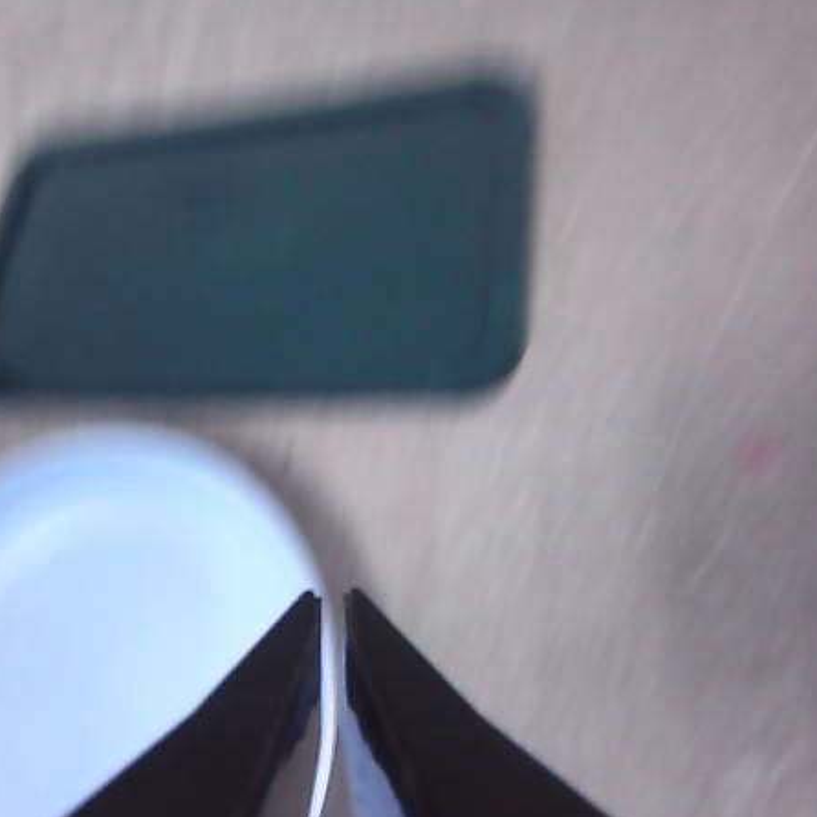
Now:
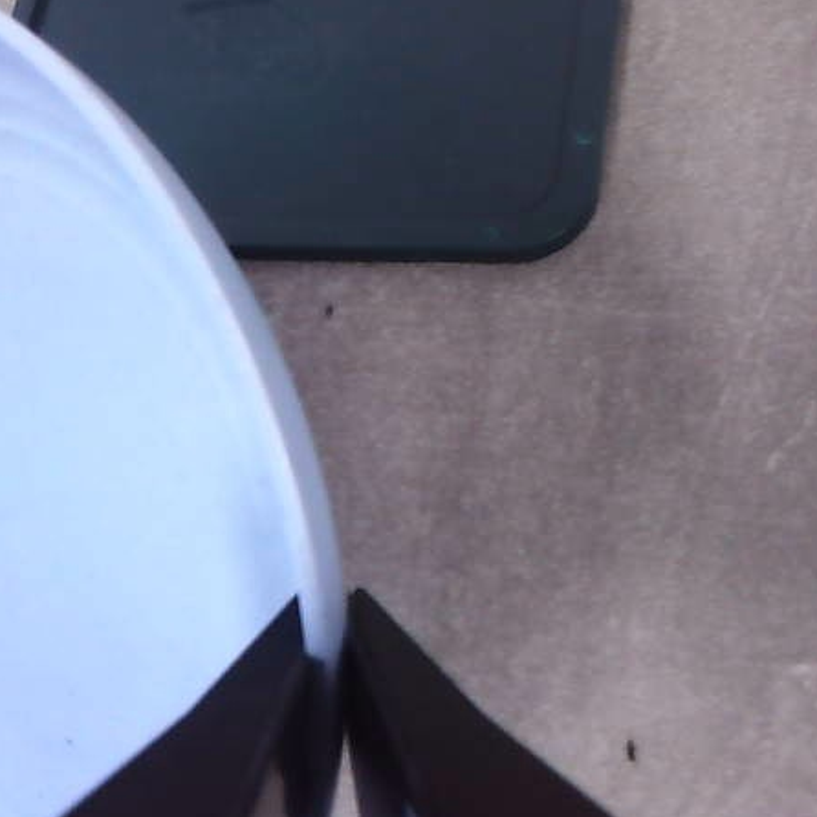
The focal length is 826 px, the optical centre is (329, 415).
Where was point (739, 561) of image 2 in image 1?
[674, 673]
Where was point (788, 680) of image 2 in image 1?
[730, 783]
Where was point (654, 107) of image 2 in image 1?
[567, 269]
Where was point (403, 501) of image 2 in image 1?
hidden
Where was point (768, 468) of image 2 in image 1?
[692, 584]
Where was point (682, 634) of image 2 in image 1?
[629, 746]
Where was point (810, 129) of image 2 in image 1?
[700, 285]
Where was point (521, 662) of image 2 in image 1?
hidden
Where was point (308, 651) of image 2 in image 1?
on the gripper
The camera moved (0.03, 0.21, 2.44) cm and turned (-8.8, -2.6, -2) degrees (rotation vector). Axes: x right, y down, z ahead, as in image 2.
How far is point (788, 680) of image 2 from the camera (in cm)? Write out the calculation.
In image 1: (730, 783)
Lens distortion: small
Without the rotation = (730, 783) rotated by (8.8, 2.6, 2) degrees = (743, 660)
Parallax in x = 743 - 788 = -45 px
Pixels from centre = 743 - 329 = 414 px
Depth = (focal length * move right - pixels from centre * move ahead) / parallax = (826 * 0.03 - 414 * 2.44) / (-45) = (24.78 - 1010.16) / (-45) = -985.38 / (-45) = 21.9 cm
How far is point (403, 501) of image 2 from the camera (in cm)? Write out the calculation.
In image 1: hidden, so can't triangulate
Depth by eye ≈ 26.4 cm
